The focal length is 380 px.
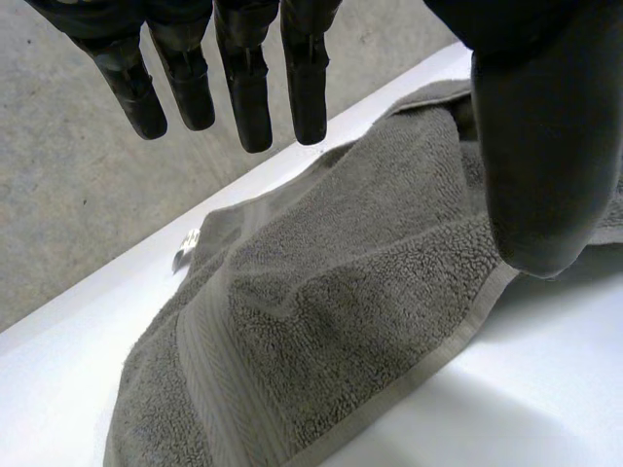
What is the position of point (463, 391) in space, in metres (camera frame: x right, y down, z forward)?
(0.063, 0.064, 0.158)

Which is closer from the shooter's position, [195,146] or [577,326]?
[577,326]

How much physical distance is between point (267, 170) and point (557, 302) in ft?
1.755

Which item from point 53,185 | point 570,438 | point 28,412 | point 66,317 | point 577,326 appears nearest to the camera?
point 570,438

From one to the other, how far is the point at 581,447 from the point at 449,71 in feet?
2.315

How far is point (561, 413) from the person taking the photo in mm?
134

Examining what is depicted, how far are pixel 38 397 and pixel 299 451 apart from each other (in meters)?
0.279

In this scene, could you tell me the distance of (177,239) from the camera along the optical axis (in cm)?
54.6

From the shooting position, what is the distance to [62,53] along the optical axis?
1.788 ft

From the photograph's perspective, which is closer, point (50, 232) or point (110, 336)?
point (110, 336)

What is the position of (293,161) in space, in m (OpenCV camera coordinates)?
(-0.031, -0.121, 0.619)

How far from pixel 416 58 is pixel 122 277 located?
0.774 meters

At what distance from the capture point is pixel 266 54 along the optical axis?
699 mm

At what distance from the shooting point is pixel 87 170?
586 mm

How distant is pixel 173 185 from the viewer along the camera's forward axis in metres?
0.655

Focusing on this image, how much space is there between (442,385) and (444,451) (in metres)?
0.029

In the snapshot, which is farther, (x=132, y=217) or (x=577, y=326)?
(x=132, y=217)

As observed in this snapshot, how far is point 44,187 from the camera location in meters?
0.562

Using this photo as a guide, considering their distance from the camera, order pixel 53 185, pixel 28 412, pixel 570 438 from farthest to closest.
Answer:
pixel 53 185, pixel 28 412, pixel 570 438

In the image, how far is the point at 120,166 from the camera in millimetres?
609

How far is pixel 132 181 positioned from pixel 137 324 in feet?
1.117

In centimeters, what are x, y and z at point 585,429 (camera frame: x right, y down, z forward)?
(9.1, 6.5, 12.7)

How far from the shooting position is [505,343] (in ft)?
0.547
